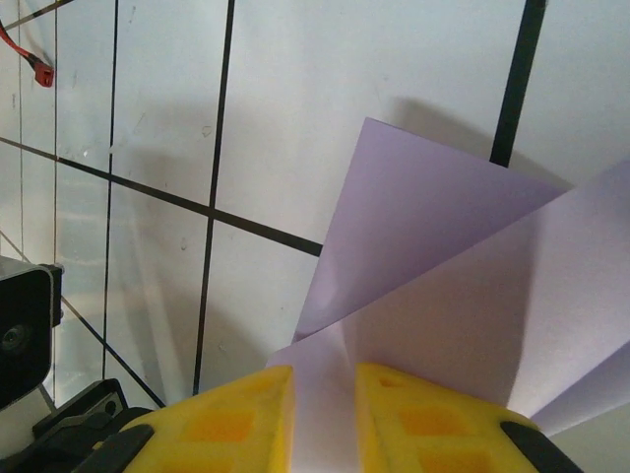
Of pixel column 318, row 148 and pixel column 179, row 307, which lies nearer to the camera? Pixel column 318, row 148.
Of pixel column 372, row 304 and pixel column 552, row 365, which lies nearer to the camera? Pixel column 552, row 365.
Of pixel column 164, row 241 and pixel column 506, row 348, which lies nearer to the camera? Pixel column 506, row 348.
